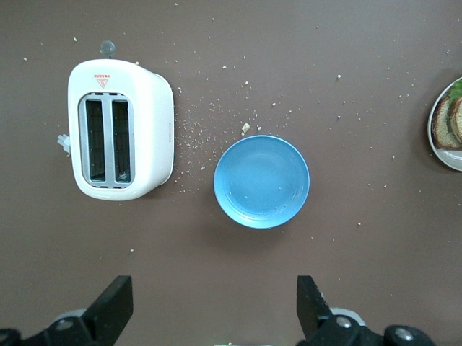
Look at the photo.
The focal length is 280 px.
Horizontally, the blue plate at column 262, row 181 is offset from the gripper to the right.
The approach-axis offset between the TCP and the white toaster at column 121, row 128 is 29.4 cm.
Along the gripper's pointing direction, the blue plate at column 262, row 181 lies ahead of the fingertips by 43.1 cm.
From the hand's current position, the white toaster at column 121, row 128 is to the left.
